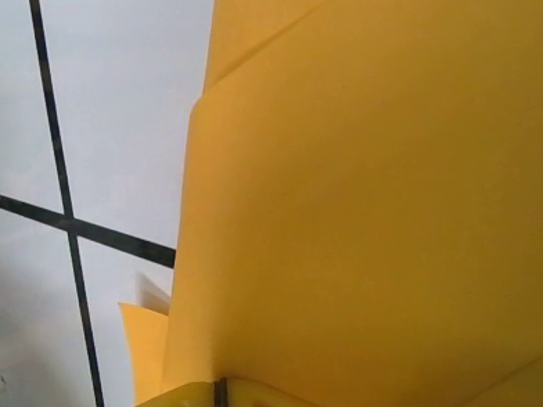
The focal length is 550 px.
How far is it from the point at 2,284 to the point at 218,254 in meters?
0.10

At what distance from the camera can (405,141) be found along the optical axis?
0.06 m

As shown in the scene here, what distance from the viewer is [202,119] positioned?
8.0 cm

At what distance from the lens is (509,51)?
0.171 feet

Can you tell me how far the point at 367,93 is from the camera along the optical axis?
0.204 feet

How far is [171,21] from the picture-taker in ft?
0.26

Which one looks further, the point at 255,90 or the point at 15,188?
the point at 15,188

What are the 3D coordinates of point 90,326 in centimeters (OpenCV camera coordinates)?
(-4.1, 2.8, 12.1)

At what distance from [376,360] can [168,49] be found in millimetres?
53

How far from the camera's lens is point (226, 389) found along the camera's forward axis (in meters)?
0.08

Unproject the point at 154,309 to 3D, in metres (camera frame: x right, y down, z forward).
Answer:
(-0.022, 0.020, 0.103)

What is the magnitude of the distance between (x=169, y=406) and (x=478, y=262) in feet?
0.15

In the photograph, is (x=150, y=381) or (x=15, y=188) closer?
(x=150, y=381)

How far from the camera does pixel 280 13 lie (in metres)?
0.07

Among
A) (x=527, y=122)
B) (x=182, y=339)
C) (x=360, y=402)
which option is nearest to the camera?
(x=527, y=122)

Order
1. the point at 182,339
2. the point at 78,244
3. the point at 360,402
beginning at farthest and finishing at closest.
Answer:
the point at 78,244 → the point at 182,339 → the point at 360,402

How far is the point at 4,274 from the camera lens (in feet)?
0.48

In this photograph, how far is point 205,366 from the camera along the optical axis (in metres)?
0.09

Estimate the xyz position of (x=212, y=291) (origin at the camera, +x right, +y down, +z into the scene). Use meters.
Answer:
(-0.009, 0.014, 0.087)

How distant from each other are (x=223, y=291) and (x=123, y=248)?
29mm

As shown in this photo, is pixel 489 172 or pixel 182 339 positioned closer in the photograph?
pixel 489 172

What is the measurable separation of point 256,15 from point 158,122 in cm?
2.7

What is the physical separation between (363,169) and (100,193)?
5.9 centimetres
